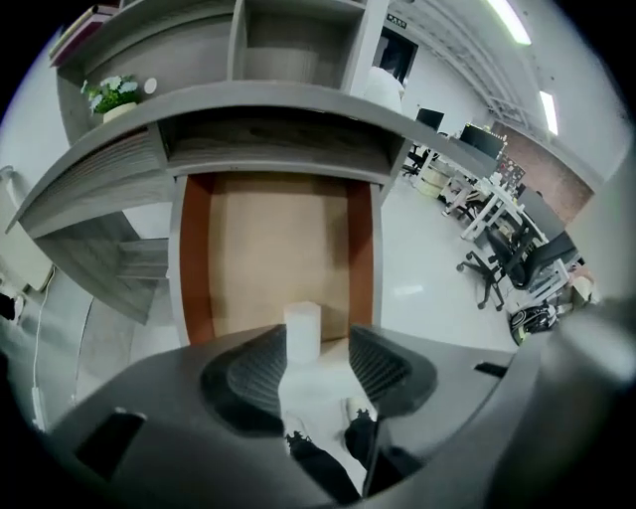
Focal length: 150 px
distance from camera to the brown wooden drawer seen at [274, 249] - 16.2 centimetres
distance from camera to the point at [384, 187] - 13.5 centimetres
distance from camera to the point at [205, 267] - 14.4 centimetres
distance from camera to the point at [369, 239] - 13.8 centimetres
